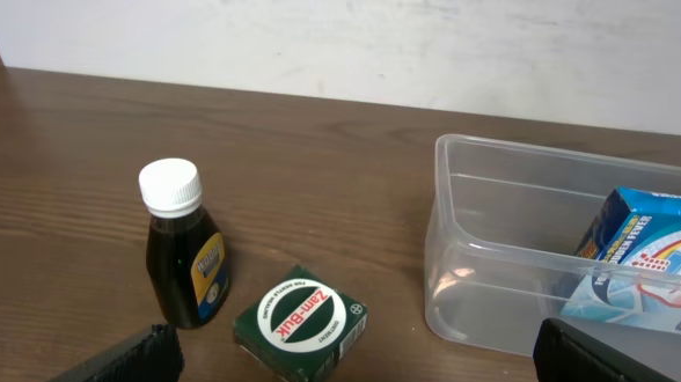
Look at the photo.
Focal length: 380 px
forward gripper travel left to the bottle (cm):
11.2
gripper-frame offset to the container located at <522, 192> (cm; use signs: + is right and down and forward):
14.2, 5.1, 21.1
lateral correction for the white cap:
left
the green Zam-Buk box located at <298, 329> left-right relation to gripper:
left
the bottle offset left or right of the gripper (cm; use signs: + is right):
-9.3
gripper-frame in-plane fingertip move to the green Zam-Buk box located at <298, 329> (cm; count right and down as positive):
-3.1, 9.5
